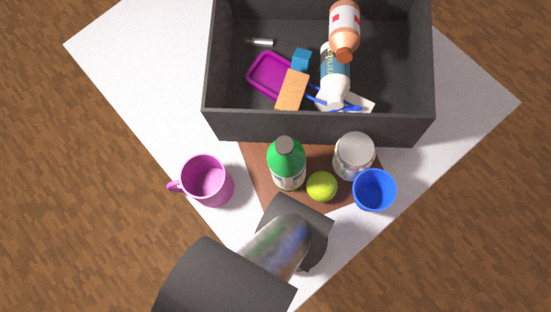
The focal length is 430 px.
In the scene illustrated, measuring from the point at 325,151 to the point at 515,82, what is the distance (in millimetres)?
1157

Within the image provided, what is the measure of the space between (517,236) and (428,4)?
1078 mm

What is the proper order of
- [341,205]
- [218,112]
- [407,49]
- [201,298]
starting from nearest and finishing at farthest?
[201,298] < [218,112] < [341,205] < [407,49]

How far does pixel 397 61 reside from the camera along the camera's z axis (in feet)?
3.07

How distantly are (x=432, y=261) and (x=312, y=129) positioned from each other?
3.087ft

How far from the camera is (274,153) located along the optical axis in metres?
0.71

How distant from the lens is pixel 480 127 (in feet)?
2.90

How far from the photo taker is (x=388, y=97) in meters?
0.91

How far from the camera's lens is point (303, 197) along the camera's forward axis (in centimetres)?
87.0

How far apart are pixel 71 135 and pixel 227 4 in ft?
3.64

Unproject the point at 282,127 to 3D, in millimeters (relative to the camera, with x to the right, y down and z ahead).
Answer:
(14, -53, 809)

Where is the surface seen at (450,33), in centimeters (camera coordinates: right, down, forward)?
(70.4, -49.3, 174.0)

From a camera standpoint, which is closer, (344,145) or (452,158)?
(344,145)

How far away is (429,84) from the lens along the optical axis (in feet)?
2.43

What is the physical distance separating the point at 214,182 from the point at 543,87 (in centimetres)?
141.4

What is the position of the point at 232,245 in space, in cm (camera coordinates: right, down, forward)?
(-8.5, 17.6, 85.4)

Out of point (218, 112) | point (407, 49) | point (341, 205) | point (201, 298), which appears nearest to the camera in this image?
point (201, 298)

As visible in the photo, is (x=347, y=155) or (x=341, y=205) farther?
(x=341, y=205)

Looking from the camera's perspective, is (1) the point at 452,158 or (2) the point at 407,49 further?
(2) the point at 407,49

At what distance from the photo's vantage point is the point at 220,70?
874 millimetres

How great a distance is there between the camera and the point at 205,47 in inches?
38.56

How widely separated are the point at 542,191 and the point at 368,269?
0.69 metres

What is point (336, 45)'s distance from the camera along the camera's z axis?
0.79 m
